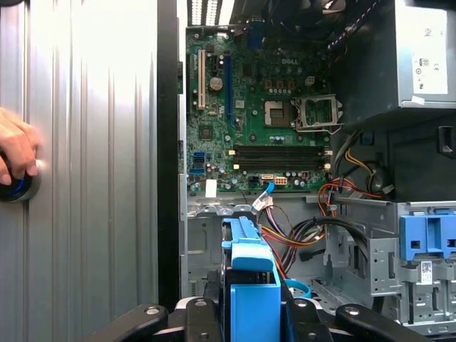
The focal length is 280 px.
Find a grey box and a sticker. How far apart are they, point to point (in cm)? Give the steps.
Grey box: at (387, 82), depth ~ 32.3 cm
Sticker: at (426, 265), depth ~ 30.0 cm
Offset in the image plane ~ 20.7 cm
Depth offset = 32.3 - 30.0 = 2.3 cm
Straight-line distance = sqrt(offset in the image plane**2 + depth offset**2) = sqrt(20.7**2 + 2.3**2) = 20.8 cm
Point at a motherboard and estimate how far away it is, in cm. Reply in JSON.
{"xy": [263, 113], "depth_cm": 43.2}
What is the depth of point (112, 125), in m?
0.422
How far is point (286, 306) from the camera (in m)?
0.115
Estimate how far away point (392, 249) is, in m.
0.297
